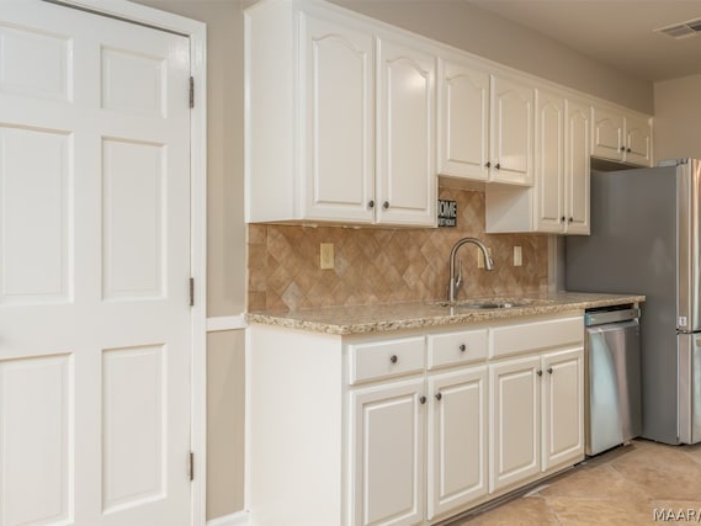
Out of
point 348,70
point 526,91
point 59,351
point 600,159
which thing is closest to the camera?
point 59,351

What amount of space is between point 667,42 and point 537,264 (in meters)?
1.62

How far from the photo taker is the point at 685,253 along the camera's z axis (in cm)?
363

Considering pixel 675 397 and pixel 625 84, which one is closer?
pixel 675 397

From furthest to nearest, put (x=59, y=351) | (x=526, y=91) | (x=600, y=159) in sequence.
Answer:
(x=600, y=159)
(x=526, y=91)
(x=59, y=351)

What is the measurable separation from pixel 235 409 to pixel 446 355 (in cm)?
90

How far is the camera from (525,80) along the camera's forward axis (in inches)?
136

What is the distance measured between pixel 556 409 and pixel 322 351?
1484mm

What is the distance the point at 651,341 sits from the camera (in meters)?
3.79

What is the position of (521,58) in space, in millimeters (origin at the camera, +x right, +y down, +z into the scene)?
(999, -1193, 3598)

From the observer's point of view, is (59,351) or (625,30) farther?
(625,30)

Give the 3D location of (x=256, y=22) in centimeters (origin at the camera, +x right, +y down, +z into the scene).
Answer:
(-39, -99, 253)

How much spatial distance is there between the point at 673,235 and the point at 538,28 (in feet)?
4.80

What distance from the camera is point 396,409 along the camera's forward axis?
232 centimetres

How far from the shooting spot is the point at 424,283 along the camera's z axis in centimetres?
335

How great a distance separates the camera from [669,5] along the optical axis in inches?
133

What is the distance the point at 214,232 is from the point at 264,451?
91 cm

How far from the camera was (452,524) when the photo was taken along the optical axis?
2626 millimetres

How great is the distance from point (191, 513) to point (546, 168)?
103 inches

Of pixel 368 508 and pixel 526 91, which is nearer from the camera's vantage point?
pixel 368 508

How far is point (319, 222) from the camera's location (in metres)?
2.53

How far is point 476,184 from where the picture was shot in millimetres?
3417

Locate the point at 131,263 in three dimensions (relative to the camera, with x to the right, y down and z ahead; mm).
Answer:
(-805, 0, 2242)
